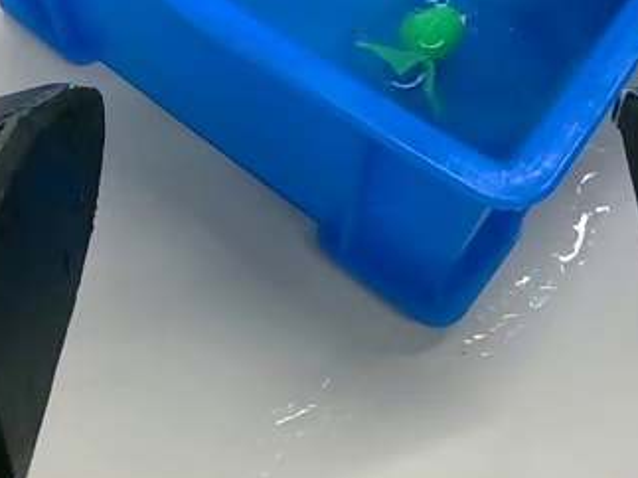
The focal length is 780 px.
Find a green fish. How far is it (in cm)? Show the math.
Pixel: (431, 30)
Edge pixels: (401, 76), (459, 11)
Span in the image = √((459 - 401)² + (76 - 11)²) = 87 px
True span ≈ 2.8 cm
Distance from the camera = focal length · true span / span in the image = 780 · 2.8 / 87 = 25.1 cm
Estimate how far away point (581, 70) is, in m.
0.172
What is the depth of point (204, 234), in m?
0.232
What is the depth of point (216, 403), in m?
0.207
